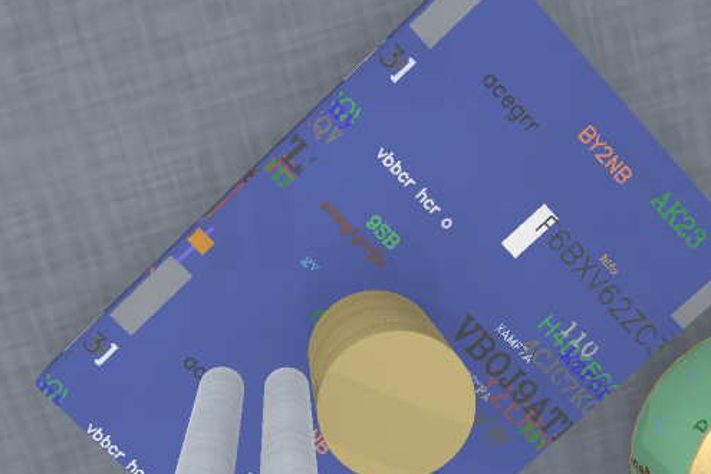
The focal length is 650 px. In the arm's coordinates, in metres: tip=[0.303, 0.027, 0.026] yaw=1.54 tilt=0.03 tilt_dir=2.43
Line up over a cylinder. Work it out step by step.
Cylinder: at (388, 388)
Spot straight below the gripper: (257, 327)
Offset right in the picture ≈ 0.032 m
Offset up in the picture ≈ -0.003 m
Picture right, in the arm's axes = (cos(yaw), sin(yaw)) = (cos(1.54), sin(1.54)) = (0.031, 1.000)
Picture up, in the arm's axes = (-sin(yaw), cos(yaw)) = (-1.000, 0.031)
Move = offset right * picture right + offset up * picture up = 0.032 * (0.031, 1.000) + (-0.003) * (-1.000, 0.031) = (0.004, 0.032) m
Goal = tip + move = (0.303, 0.027) + (0.004, 0.032) = (0.307, 0.059) m
Length of the move = sqrt(0.004^2 + 0.032^2) = 0.032 m
Lined up before the move (within 0.02 m)? 0.032 >= 0.02, so no
